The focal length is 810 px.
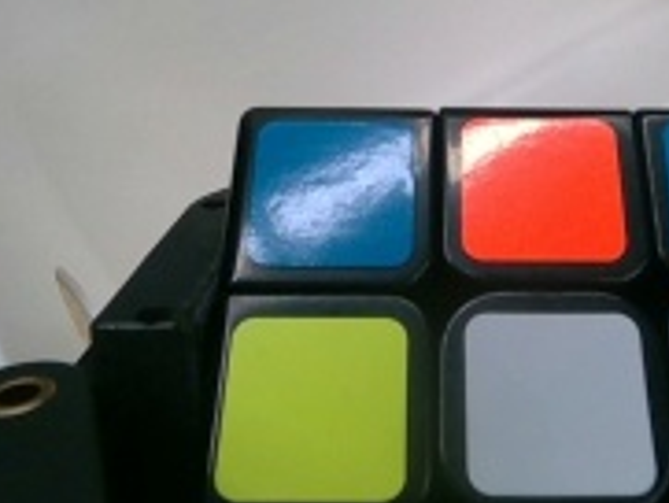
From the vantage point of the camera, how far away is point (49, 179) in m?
0.189

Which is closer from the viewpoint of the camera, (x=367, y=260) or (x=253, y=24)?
(x=367, y=260)

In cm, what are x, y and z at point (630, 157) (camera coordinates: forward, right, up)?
(7.9, 3.0, 1.0)

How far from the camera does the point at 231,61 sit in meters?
0.213

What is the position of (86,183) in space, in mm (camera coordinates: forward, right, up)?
(202, -59, 17)

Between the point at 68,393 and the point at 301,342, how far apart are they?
2.0 cm

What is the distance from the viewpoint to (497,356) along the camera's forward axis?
0.072m

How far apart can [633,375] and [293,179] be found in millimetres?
38

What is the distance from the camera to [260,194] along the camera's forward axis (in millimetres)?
82

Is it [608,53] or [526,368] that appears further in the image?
[608,53]

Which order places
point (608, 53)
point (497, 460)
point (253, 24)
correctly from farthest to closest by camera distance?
1. point (608, 53)
2. point (253, 24)
3. point (497, 460)

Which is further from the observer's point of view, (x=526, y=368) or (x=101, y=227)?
(x=101, y=227)

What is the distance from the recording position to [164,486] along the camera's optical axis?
7.5 cm

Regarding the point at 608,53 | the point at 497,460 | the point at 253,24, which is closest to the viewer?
the point at 497,460

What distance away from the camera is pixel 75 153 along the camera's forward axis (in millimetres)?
195

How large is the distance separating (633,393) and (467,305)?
0.055ft

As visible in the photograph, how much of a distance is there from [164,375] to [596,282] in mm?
40

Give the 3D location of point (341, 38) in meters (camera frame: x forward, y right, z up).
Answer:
(0.231, 0.003, 0.062)

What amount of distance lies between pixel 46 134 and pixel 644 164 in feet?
0.471

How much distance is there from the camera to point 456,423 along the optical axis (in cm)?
7.0

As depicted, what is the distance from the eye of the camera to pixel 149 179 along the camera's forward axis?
0.222 metres

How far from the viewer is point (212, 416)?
0.073m
